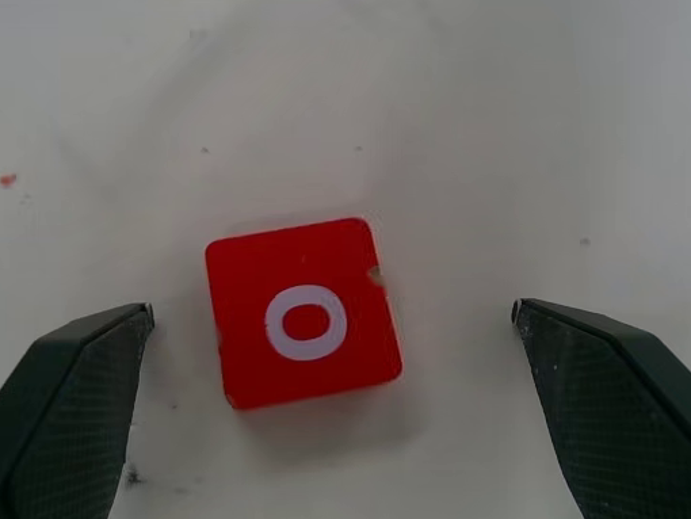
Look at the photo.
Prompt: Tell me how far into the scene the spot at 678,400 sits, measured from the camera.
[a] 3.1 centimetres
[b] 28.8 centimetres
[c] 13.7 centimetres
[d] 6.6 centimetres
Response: d

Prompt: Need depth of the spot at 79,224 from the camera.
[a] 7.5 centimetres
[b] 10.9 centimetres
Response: b

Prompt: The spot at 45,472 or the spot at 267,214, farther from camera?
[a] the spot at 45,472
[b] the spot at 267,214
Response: b

